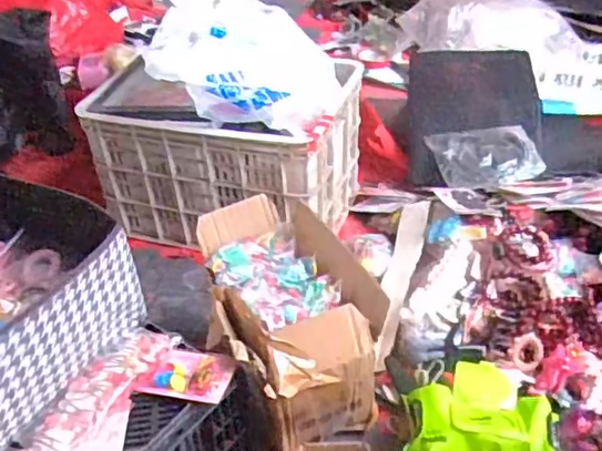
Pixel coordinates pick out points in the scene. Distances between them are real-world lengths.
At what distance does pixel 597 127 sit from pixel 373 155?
48.6 cm

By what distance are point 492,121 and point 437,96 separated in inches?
5.56

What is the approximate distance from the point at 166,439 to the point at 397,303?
52.2 cm

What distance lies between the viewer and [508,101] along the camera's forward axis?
4.848 feet

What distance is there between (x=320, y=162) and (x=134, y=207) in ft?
1.398

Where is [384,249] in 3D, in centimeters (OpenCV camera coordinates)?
(16.5, 4.9, 131.7)

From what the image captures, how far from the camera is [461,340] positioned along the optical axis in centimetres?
107.8

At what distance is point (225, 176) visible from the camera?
1258mm

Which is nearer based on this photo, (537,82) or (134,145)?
(134,145)

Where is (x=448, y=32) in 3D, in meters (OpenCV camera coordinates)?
(0.366, -0.479, 1.657)

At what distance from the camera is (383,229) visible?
139.2 cm

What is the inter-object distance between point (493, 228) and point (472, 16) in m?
0.677

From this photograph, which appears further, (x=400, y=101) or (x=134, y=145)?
(x=400, y=101)

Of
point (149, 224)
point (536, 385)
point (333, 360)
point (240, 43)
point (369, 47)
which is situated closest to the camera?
point (333, 360)

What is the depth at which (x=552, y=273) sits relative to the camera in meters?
1.126

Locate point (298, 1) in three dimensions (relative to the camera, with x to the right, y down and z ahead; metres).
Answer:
(-0.007, -0.690, 2.042)

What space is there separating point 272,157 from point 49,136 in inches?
28.98

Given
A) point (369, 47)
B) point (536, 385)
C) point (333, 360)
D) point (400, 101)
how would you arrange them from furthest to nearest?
point (369, 47)
point (400, 101)
point (536, 385)
point (333, 360)

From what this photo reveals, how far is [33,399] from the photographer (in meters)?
0.787

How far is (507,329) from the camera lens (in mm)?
1080

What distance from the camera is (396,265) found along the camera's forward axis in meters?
1.275

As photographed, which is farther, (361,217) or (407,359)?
(361,217)

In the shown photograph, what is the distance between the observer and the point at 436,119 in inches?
58.54
